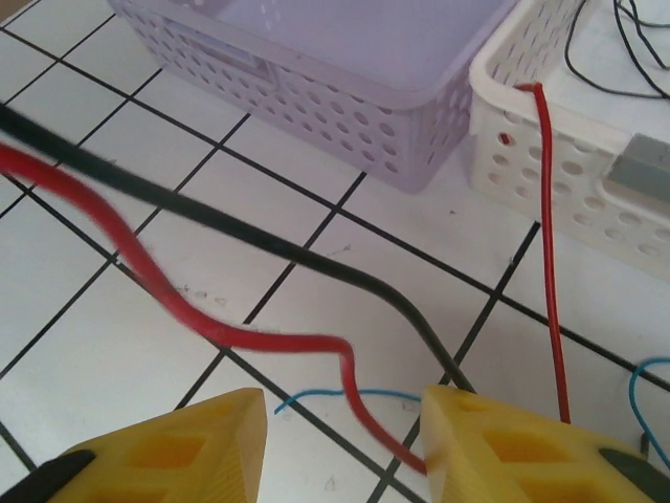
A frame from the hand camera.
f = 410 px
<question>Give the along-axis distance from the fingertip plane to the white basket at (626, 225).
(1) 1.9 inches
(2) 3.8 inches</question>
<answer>(2) 3.8 inches</answer>
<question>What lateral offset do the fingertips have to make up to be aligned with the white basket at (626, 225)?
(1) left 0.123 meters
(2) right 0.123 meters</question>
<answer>(2) right 0.123 meters</answer>
